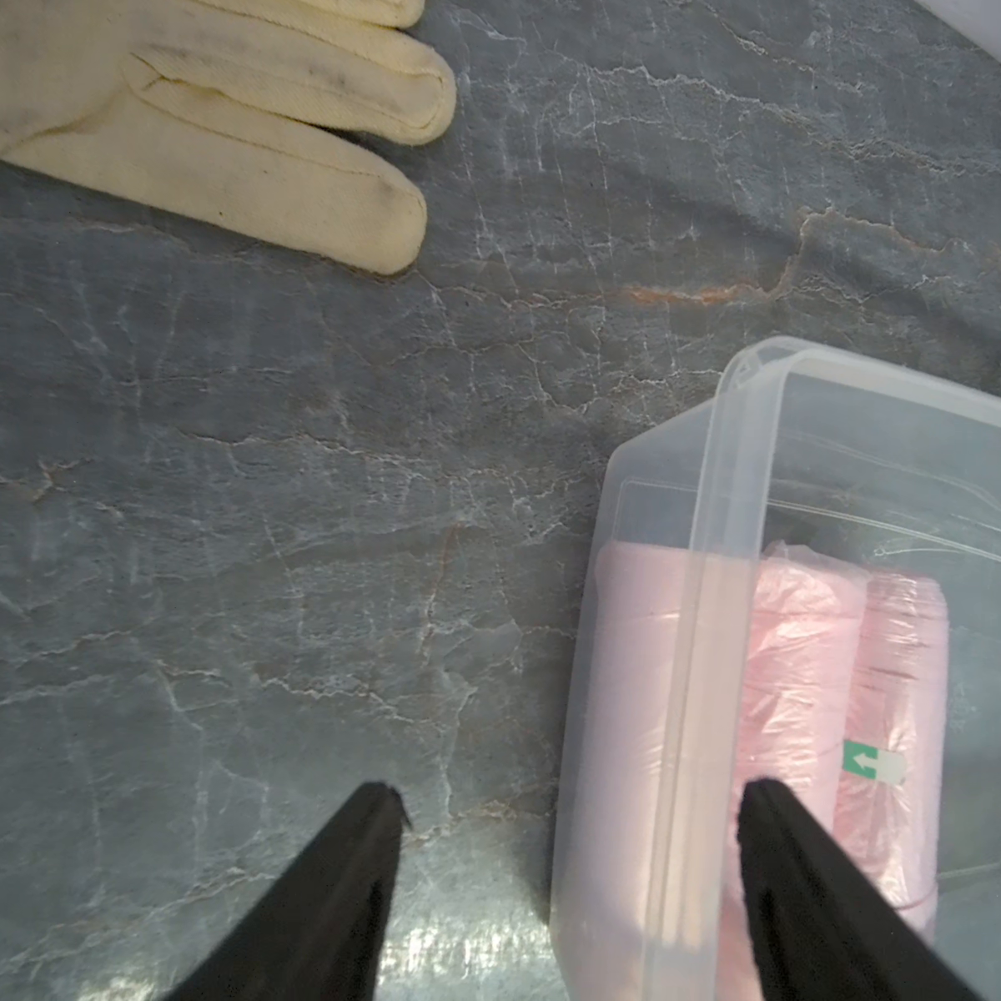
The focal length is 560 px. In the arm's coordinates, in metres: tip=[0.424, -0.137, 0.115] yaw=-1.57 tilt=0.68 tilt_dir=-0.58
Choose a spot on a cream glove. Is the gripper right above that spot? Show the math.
Cream glove: at (188, 130)
Spot straight below the gripper: (438, 683)
Offset right in the picture ≈ -0.075 m
Offset up in the picture ≈ 0.150 m
Picture right, in the arm's axes = (cos(yaw), sin(yaw)) = (cos(-1.57), sin(-1.57)) = (0.001, -1.000)
Picture up, in the arm's axes = (-sin(yaw), cos(yaw)) = (1.000, 0.001)
Move = offset right * picture right + offset up * picture up = -0.075 * (0.001, -1.000) + 0.150 * (1.000, 0.001) = (0.150, 0.075) m
Goal = tip + move = (0.424, -0.137) + (0.150, 0.075) = (0.574, -0.062) m
Distance to move = sqrt(0.150^2 + 0.075^2) = 0.168 m
Lined up (within 0.02 m)? 0.168 >= 0.02, so no
